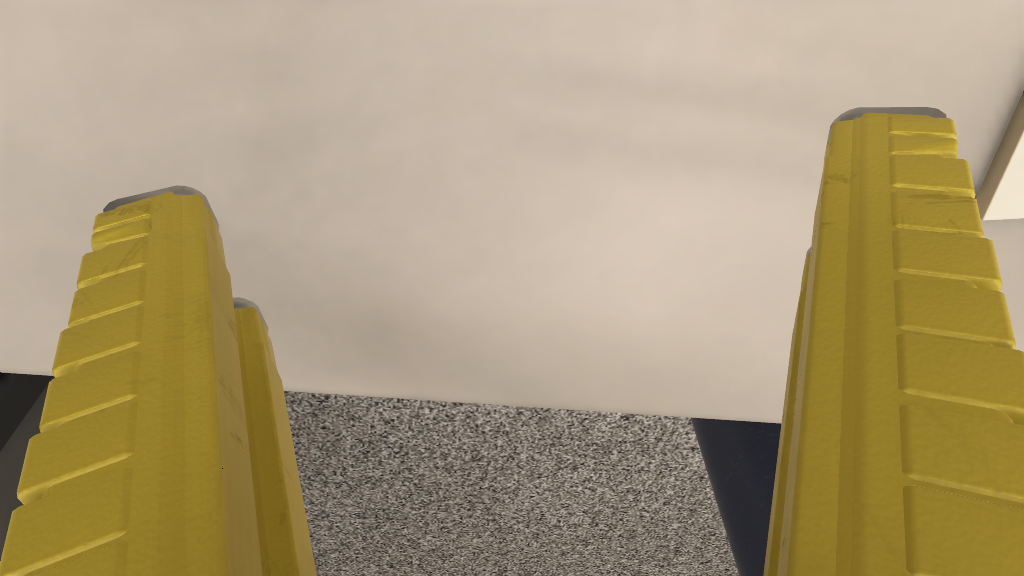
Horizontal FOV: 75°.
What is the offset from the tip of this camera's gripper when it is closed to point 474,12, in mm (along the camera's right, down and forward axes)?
(-18, -112, 154)

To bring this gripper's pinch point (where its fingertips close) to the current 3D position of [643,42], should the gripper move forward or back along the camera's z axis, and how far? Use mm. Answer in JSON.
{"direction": "forward", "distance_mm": 164}

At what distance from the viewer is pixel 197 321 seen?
0.101 metres

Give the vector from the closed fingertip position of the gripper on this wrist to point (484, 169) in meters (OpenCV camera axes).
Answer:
(-0.016, -0.050, 0.203)

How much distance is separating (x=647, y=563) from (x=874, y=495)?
7.252ft

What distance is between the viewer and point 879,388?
7.4cm

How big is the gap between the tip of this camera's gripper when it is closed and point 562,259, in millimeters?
241

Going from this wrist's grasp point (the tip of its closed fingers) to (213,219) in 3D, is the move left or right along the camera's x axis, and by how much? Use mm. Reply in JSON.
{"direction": "left", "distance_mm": 62}

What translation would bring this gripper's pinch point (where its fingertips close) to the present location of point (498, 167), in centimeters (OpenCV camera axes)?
(-0.8, -5.1, 20.2)

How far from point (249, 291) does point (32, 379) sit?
2.306ft

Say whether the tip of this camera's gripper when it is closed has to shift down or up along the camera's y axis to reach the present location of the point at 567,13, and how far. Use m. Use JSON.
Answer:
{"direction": "up", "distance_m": 0.112}

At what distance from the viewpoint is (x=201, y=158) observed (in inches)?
13.40

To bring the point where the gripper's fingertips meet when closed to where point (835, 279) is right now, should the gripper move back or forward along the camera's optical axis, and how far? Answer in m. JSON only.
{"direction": "back", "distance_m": 0.056}

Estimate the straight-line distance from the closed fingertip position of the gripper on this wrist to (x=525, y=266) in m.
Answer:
0.242

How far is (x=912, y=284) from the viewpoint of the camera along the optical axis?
86 millimetres

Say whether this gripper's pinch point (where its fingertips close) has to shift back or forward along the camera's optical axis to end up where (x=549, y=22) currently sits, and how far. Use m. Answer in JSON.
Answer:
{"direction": "forward", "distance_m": 0.158}

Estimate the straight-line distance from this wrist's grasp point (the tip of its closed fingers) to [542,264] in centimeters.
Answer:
24.2

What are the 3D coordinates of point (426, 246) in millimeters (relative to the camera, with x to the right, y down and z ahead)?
(-48, -23, 378)

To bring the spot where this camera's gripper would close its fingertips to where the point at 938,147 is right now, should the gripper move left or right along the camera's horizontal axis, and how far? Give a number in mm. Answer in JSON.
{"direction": "right", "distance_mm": 69}
